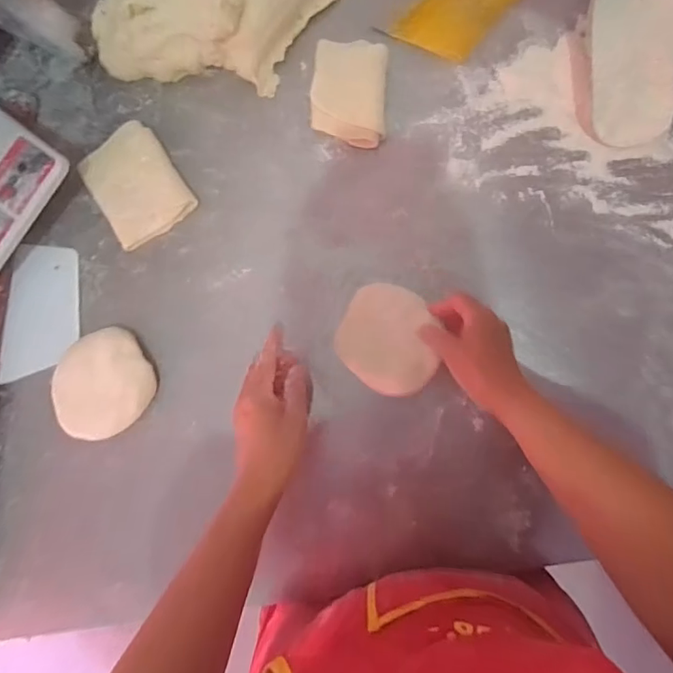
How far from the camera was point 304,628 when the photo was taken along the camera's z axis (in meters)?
0.491

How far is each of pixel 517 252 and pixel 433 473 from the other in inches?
10.08

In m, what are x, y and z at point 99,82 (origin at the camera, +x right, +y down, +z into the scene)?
(-0.289, -0.315, 0.572)

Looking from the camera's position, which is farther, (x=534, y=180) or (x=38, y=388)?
(x=38, y=388)

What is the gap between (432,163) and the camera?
1.701 ft

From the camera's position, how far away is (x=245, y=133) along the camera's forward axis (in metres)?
0.554

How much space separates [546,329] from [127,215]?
482 millimetres

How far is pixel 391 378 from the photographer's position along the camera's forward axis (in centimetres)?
50.3

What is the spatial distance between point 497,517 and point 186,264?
1.426 feet

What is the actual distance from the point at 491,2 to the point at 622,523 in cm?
56.6

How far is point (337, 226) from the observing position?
1.734 feet

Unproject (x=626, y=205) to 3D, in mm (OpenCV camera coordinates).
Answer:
(342, -154, 503)

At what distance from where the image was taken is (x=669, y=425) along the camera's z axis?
486mm

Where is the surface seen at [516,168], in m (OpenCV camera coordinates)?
(0.212, -0.197, 0.509)

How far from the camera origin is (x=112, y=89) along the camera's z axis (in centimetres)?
56.7

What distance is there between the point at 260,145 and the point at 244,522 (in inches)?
15.67

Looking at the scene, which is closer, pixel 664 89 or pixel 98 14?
pixel 664 89

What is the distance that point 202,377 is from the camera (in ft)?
1.793

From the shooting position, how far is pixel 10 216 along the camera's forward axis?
51.5 centimetres

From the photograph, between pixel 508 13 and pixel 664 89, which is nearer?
pixel 664 89

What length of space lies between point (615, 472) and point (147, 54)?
0.622 meters
